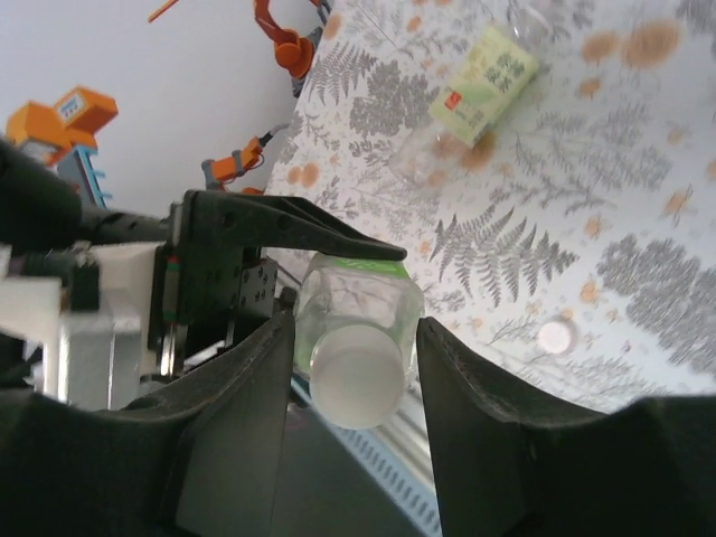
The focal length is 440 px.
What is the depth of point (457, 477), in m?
0.087
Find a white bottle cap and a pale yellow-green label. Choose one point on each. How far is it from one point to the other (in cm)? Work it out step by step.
White bottle cap: at (557, 332), depth ≈ 38.6 cm
Pale yellow-green label: at (498, 67), depth ≈ 42.0 cm
Offset in the image plane ≈ 25.3 cm
Depth offset = 42.0 − 38.6 = 3.4 cm
Straight-line distance = √(offset in the image plane² + depth offset²) = √(25.3² + 3.4²) = 25.5 cm
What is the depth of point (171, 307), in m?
0.195
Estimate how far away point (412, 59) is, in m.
0.563
